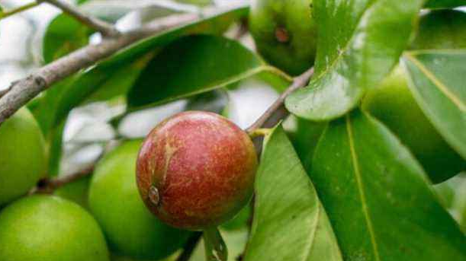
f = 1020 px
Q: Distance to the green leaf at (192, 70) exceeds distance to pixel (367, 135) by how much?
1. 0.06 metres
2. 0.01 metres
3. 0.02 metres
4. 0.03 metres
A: 1
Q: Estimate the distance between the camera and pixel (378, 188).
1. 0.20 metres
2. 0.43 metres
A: 1
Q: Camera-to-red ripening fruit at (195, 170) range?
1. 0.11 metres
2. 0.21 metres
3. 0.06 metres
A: 2
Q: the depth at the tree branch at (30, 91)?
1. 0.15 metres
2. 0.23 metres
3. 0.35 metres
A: 2
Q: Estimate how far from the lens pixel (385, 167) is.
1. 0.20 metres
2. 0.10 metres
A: 1
